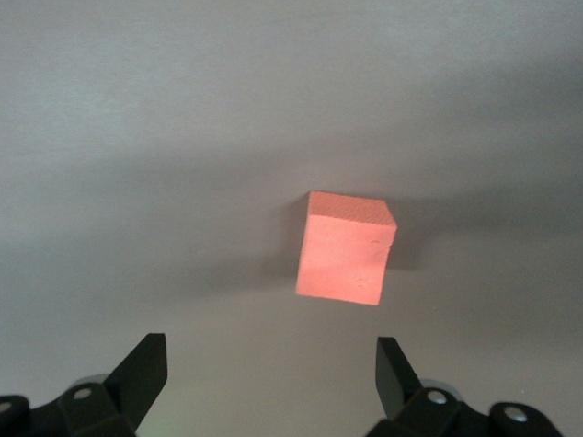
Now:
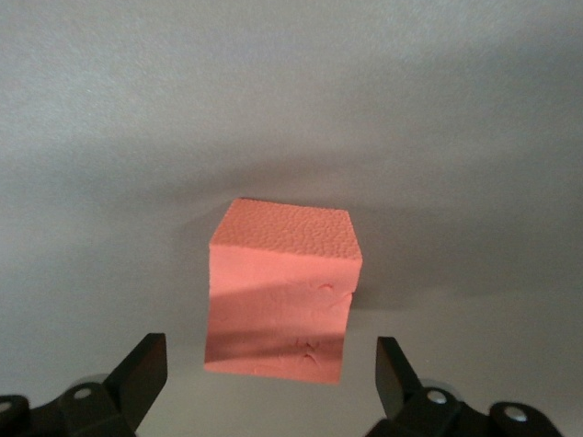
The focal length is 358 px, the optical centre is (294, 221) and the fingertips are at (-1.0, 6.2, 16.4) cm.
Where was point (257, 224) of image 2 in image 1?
[331, 205]
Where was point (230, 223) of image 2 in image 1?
[315, 204]
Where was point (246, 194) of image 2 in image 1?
[318, 188]
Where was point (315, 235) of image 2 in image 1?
[367, 213]
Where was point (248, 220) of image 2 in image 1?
[325, 203]
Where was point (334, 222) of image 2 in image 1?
[377, 206]
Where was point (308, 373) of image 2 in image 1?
[360, 297]
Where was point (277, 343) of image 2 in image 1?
[342, 277]
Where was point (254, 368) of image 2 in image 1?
[326, 292]
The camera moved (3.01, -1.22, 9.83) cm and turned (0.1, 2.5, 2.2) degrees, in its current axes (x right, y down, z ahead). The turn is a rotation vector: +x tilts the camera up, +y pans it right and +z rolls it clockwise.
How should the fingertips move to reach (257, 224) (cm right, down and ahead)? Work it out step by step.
In image 1: (331, 205)
Lens distortion: small
Without the rotation = (331, 205) rotated by (-0.1, -2.5, -2.2) degrees = (315, 205)
Shift in x = 315 - 257 = 58 px
Pixels from centre = 315 - 294 = 21 px
Depth = (focal length * move right - pixels from centre * move ahead) / shift = (358 * 3.01 - 21 * 9.83) / 58 = (1077.58 - 206.43) / 58 = 871.15 / 58 = 15.0 cm
Right of the camera = (x - centre x) * depth / focal length = (257 - 294) * 15.0 / 358 = -1.6 cm
Down from the camera = (y - centre y) * depth / focal length = (224 - 221) * 15.0 / 358 = 0.1 cm
From the fingertips = (right, down, depth) - fingertips = (-1.6, 0.1, 15.0) - (-1.0, 6.2, 16.4) = (-0.6, -6.1, -1.4) cm
Would the fingertips close on that exact spot? no
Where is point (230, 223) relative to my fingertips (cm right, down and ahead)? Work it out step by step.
In image 1: (315, 204)
Lens distortion: small
Without the rotation = (315, 204) rotated by (-0.1, -2.5, -2.2) degrees = (299, 204)
Shift in x = 299 - 230 = 69 px
Pixels from centre = 299 - 294 = 5 px
Depth = (focal length * move right - pixels from centre * move ahead) / shift = (358 * 3.01 - 5 * 9.83) / 69 = (1077.58 - 49.15) / 69 = 1028.43 / 69 = 14.9 cm
Right of the camera = (x - centre x) * depth / focal length = (230 - 294) * 14.9 / 358 = -2.7 cm
Down from the camera = (y - centre y) * depth / focal length = (223 - 221) * 14.9 / 358 = 0.1 cm
From the fingertips = (right, down, depth) - fingertips = (-2.7, 0.1, 14.9) - (-1.0, 6.2, 16.4) = (-1.7, -6.1, -1.5) cm
Would the fingertips close on that exact spot? no
